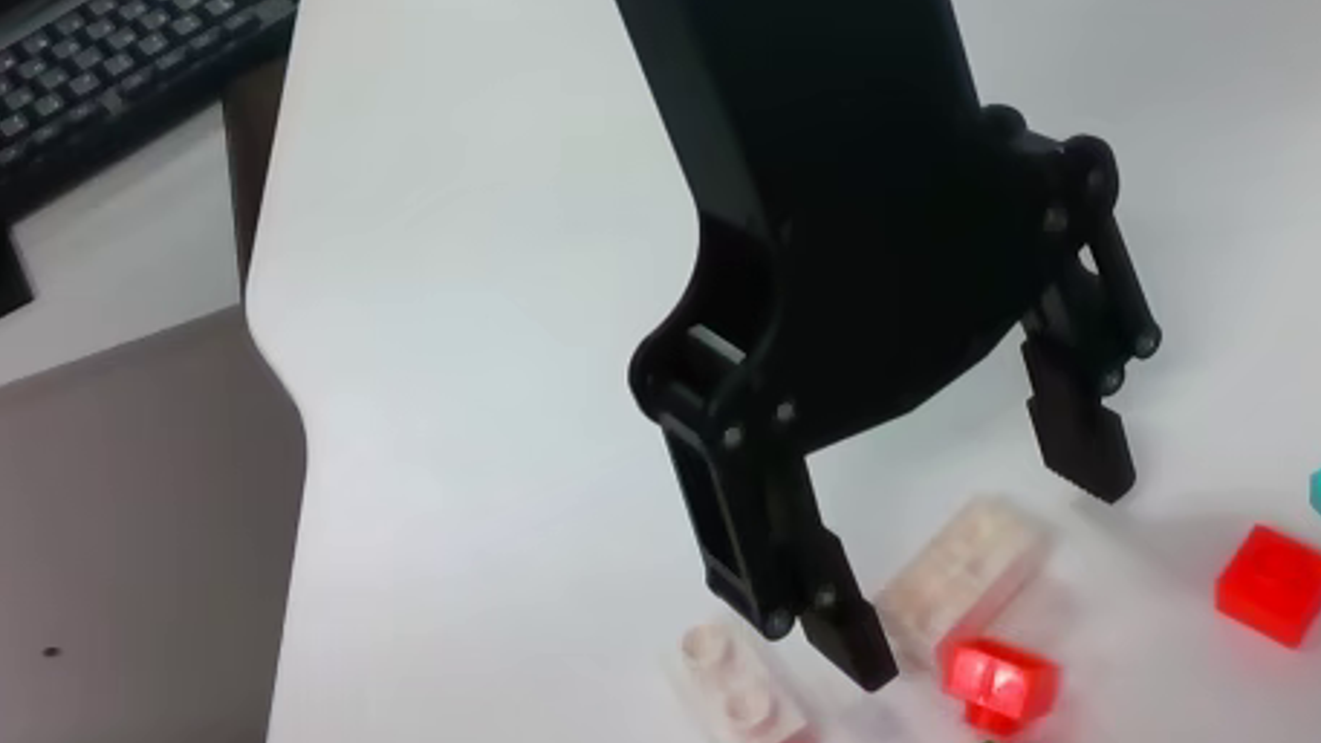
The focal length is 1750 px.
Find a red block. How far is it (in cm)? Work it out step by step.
Location: (1001, 683)
Edges: (939, 665), (1049, 709)
Size in the image = sqrt((1049 - 939)**2 + (709 - 665)**2) = 118 px
Real size ~ 2.1 cm
Depth = focal length * real size / size in the image = 1750 * 2.1 / 118 = 31.1 cm
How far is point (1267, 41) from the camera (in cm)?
41.7
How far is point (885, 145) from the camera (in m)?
0.252
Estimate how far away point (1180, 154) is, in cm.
39.9
